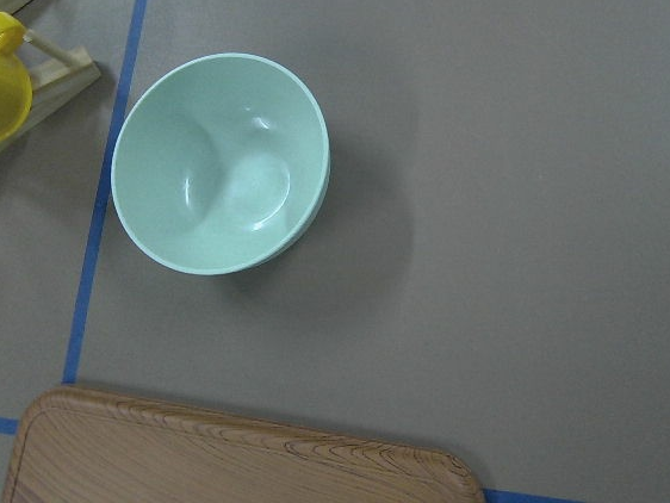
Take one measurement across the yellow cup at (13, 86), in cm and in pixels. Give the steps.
True span: about 7.4 cm
Endpoints: (13, 17), (13, 134)
Apparent span = 134 - 17 = 117 px
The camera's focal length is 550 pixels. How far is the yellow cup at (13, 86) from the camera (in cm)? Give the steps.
Depth = focal length * true span / apparent span = 550 * 7.4 / 117 = 34.8 cm
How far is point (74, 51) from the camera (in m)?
0.41
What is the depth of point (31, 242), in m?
0.40
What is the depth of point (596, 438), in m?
0.31
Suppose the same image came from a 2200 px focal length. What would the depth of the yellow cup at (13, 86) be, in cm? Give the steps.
Depth = focal length * true span / apparent span = 2200 * 7.4 / 117 = 139.1 cm
